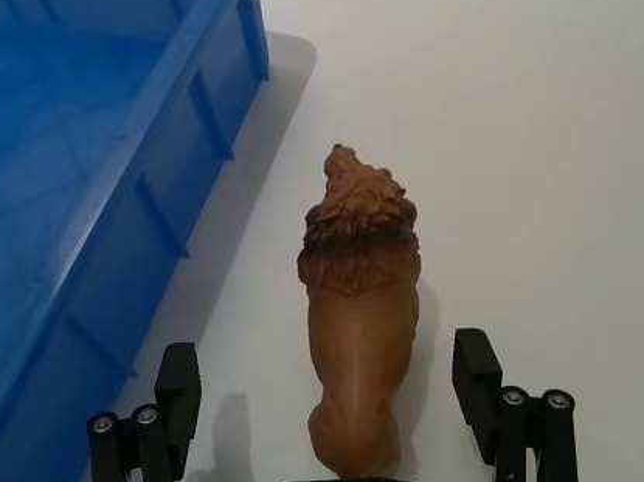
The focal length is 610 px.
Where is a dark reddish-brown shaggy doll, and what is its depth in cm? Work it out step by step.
Pixel: (357, 295)
Edge pixels: (308, 313), (420, 308)
Apparent size = √((420 − 308)² + (313 − 308)²) = 112 px
True size ≈ 3.1 cm
Depth = focal length × true size ÷ apparent size = 610 × 3.1 ÷ 112 = 16.9 cm
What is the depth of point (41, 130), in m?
0.273
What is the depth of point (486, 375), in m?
0.157
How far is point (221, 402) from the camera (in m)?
0.202
